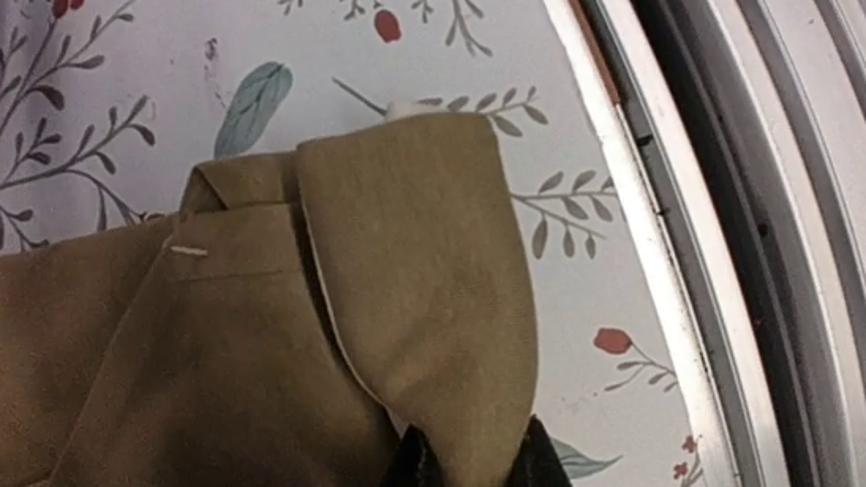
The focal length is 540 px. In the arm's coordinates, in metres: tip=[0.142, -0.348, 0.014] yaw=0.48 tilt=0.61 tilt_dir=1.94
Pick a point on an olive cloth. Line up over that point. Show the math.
Olive cloth: at (192, 373)
Going straight down, the gripper lands at: (471, 419)
Offset right in the picture: about -0.058 m
Offset up in the picture: about 0.010 m
Picture right, in the arm's axes = (cos(yaw), sin(yaw)) = (cos(0.48), sin(0.48)) = (0.887, 0.462)
Picture up, in the arm's axes = (-sin(yaw), cos(yaw)) = (-0.462, 0.887)
Move = offset right * picture right + offset up * picture up = -0.058 * (0.887, 0.462) + 0.010 * (-0.462, 0.887) = (-0.056, -0.018) m
Goal = tip + move = (0.142, -0.348) + (-0.056, -0.018) = (0.086, -0.366) m
Length of the move = sqrt((-0.056)^2 + (-0.018)^2) = 0.059 m
Lined up before the move (within 0.02 m)? 0.059 >= 0.02, so no
